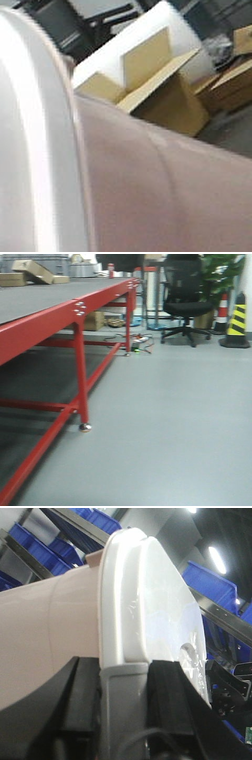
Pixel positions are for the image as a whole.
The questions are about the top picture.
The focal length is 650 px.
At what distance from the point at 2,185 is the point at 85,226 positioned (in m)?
0.023

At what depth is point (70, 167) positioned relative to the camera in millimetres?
158

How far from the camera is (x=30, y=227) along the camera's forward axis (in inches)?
5.60

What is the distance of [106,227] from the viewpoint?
0.553ft

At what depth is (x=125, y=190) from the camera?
18.2cm

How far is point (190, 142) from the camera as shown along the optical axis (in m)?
0.262

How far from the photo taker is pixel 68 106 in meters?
0.171

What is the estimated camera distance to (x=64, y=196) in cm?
15.1

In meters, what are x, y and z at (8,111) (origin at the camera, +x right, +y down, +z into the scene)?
(-0.029, -0.004, 0.160)

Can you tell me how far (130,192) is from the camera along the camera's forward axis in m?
0.184

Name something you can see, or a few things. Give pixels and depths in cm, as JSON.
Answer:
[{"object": "bin", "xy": [199, 232], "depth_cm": 21.7}]

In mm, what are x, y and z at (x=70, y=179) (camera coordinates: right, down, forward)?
(-13, 13, 156)
